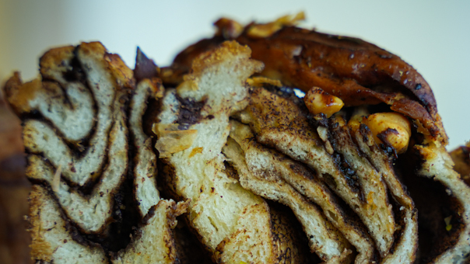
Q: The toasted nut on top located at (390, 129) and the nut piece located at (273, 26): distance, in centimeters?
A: 4.4 cm.
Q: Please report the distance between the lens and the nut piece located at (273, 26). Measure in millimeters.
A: 170 mm.
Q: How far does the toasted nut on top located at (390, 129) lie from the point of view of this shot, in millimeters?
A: 149 mm.
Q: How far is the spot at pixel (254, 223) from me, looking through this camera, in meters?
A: 0.152 m.
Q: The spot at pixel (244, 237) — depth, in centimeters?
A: 15.1 cm.
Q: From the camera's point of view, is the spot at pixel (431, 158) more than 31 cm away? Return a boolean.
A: False
